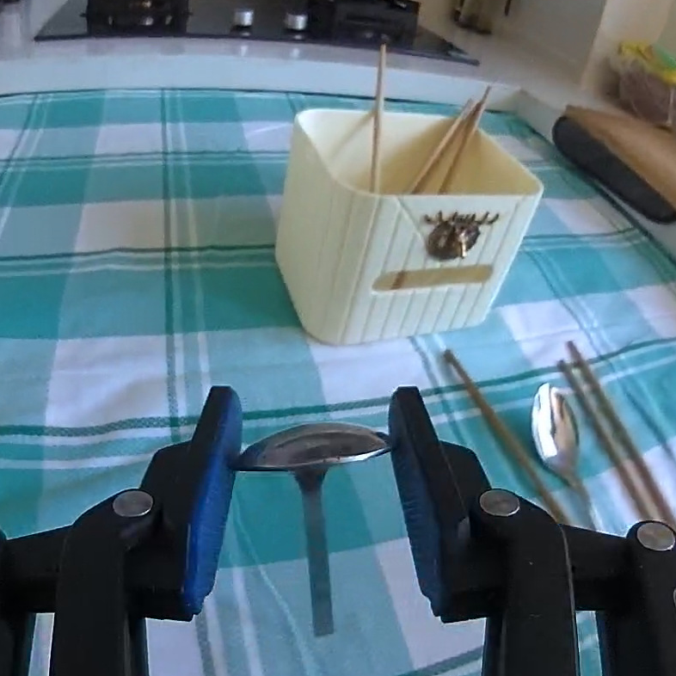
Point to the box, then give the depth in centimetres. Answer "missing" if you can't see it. [401, 236], 31.9 cm
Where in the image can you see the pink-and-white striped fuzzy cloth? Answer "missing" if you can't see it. missing
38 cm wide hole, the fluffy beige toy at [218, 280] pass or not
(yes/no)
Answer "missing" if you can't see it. missing
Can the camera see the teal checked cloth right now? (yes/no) yes
